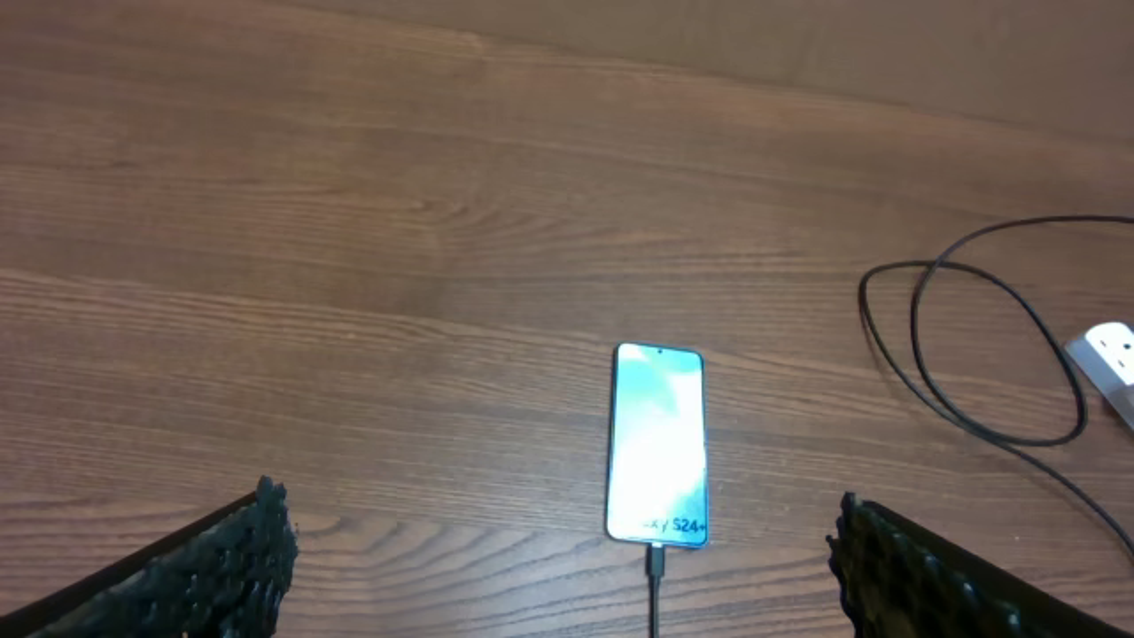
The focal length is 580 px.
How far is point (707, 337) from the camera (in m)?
0.508
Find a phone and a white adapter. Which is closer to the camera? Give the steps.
Phone: pixel (660, 463), depth ≈ 43.9 cm
White adapter: pixel (1101, 351), depth ≈ 53.3 cm
Compare the depths: 43.9 < 53.3
Closer to the camera: phone
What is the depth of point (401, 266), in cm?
49.5
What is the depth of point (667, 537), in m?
0.412
